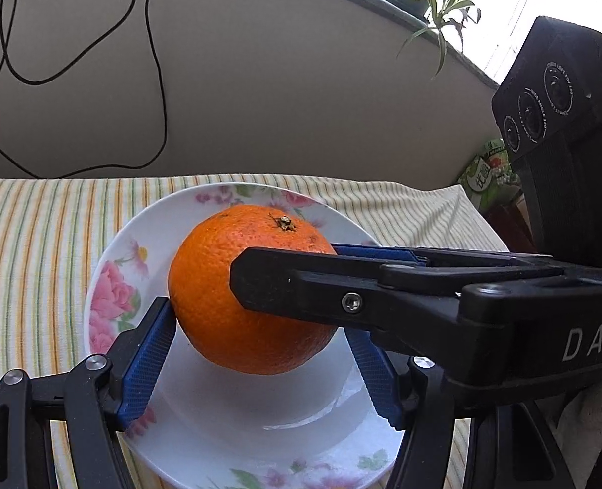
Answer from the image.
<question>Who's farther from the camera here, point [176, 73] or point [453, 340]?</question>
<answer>point [176, 73]</answer>
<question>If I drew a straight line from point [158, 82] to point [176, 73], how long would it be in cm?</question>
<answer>2.6</answer>
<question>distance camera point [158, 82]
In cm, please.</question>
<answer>31.0</answer>
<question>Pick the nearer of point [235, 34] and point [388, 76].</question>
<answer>point [235, 34]</answer>
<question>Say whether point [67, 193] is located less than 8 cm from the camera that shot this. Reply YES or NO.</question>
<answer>NO</answer>
